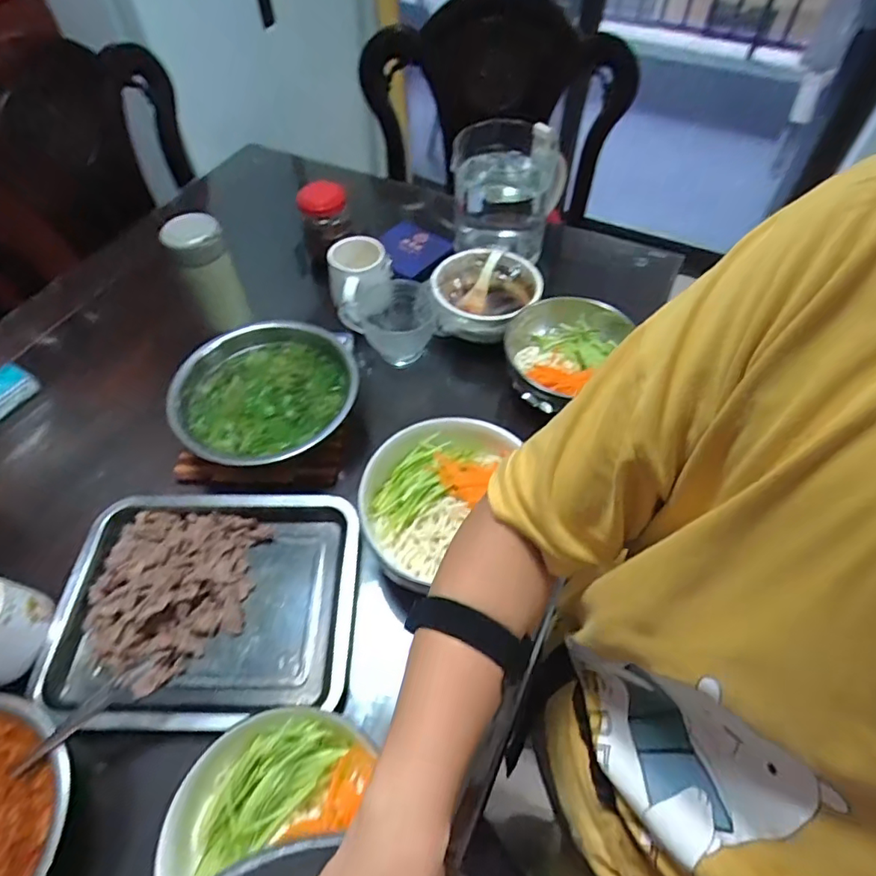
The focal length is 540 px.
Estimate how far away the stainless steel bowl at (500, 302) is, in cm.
78.8
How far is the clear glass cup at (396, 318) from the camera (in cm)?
78.2
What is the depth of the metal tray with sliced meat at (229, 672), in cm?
57.4
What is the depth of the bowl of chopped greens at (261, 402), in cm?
67.7
